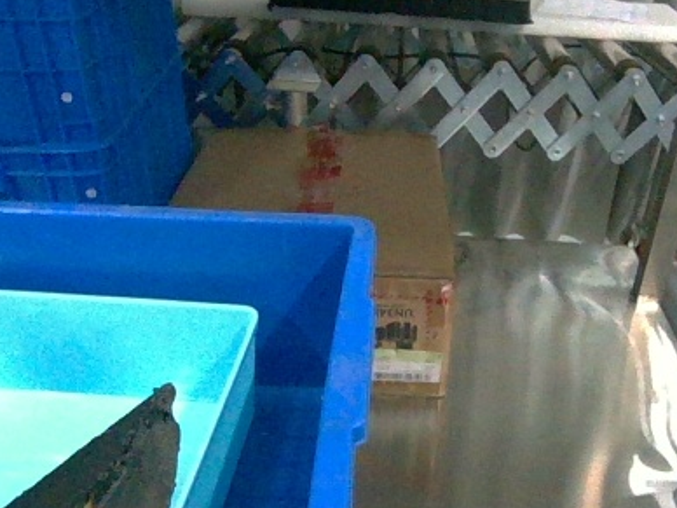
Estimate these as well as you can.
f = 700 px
sensor-to-crate at pixel column 328, row 405 distance (millimeters):
383
3D distance between the crate at pixel column 328, row 405 and point column 75, row 337 (millimeters):
301
point column 665, row 178 or point column 232, row 68 farther away:
point column 232, row 68
distance from camera to point column 75, row 337 (millimeters):
598
camera-to-point column 314, row 72 distance (millimeters):
1190
depth at point column 407, row 414 (millimeters):
877
farther from lens, point column 285, row 175 or point column 126, row 109:
point column 285, row 175
